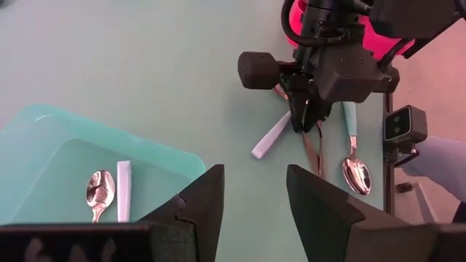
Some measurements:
> If a banner gradually covered the image from the bottom up, which of the pale blue handle at (353, 126) or the all-metal spoon at (100, 185) would be hidden first?
the all-metal spoon
> If the items were listed from top to bottom as they appear in the image, would the all-metal spoon at (100, 185) come after the pale blue handle at (353, 126)?
yes
> If the all-metal spoon at (100, 185) were exchanged with the pale blue handle at (353, 126), would the all-metal spoon at (100, 185) have to travel leftward in the camera's view?
no
> From the camera's view, can you rule out the pale blue handle at (353, 126) being to the right of the all-metal spoon at (100, 185)?
no
